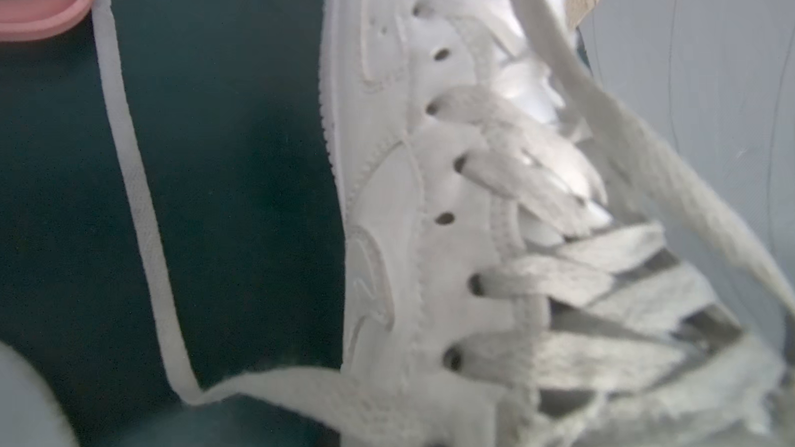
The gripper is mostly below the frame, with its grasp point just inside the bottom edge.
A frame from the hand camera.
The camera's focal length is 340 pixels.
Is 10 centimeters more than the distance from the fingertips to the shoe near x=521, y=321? Yes.
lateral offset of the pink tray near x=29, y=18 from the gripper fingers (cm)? Maybe 12.4 centimeters to the left.
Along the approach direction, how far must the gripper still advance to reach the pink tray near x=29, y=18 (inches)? About 3.4 inches along the axis.
